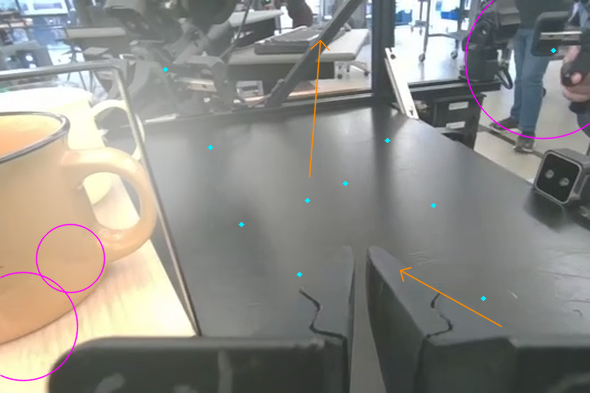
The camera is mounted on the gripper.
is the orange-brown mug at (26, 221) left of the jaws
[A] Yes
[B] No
A
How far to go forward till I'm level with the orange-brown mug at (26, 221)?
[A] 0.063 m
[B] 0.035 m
A
